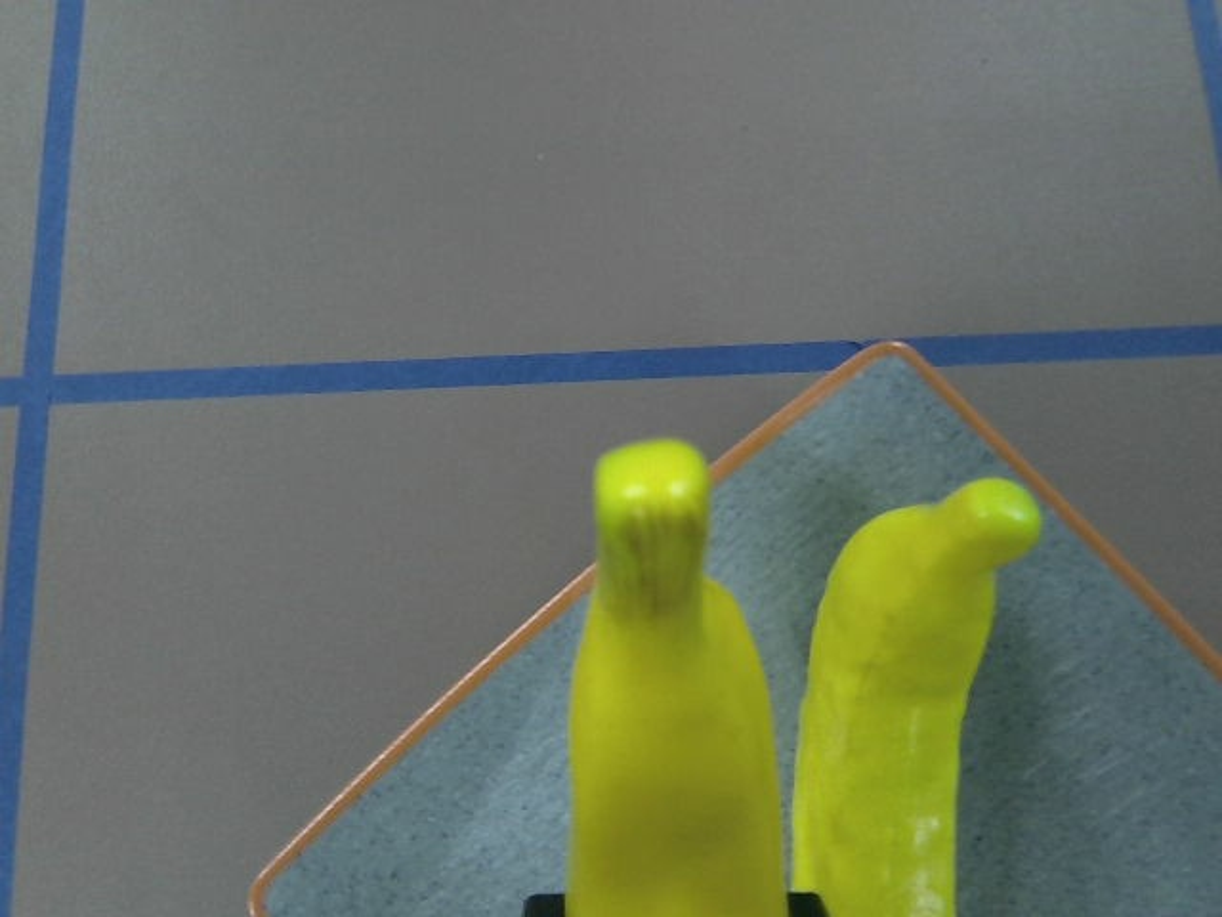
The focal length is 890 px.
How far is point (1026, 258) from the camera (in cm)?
29.4
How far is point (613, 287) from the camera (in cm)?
29.4
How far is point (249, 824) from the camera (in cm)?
26.6
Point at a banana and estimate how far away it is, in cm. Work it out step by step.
Position in the image: (905, 610)
Edge pixels: (808, 673), (965, 708)
Apparent size = sqrt((965 - 808)**2 + (708 - 673)**2) = 161 px
Actual size ~ 3.5 cm
Depth = focal length * actual size / apparent size = 890 * 3.5 / 161 = 19.3 cm
